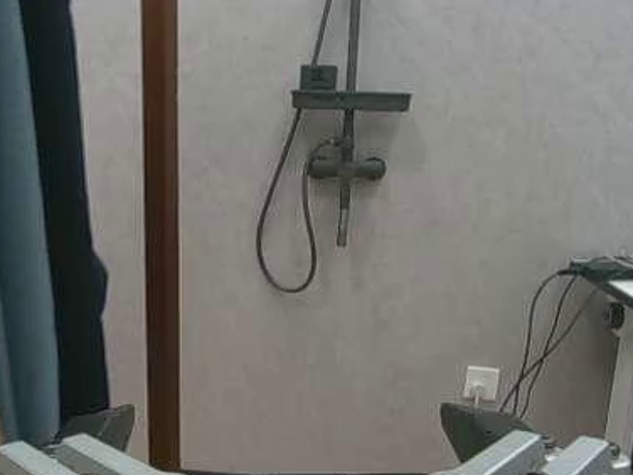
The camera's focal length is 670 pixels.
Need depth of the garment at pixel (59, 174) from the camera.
Roughly 1.4 feet from the viewpoint.
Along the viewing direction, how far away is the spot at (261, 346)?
About 6.0 feet from the camera.
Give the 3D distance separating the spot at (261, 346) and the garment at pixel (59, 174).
The distance is about 4.8 feet.
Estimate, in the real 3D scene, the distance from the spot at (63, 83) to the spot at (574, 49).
Roughly 5.0 feet.
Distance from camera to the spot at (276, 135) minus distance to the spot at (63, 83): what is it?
The gap is 4.3 feet.
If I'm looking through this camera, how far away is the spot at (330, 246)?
Roughly 5.8 feet.
